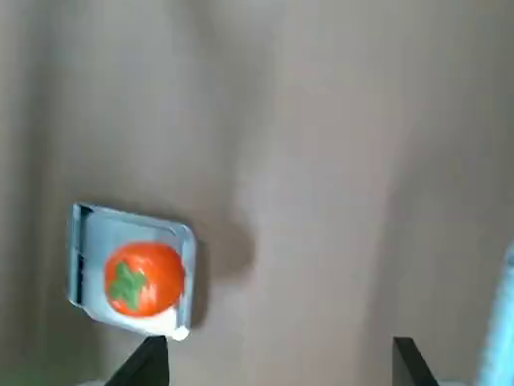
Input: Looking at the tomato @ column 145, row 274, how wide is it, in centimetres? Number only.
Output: 8.0
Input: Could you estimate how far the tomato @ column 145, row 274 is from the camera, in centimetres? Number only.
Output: 37.8
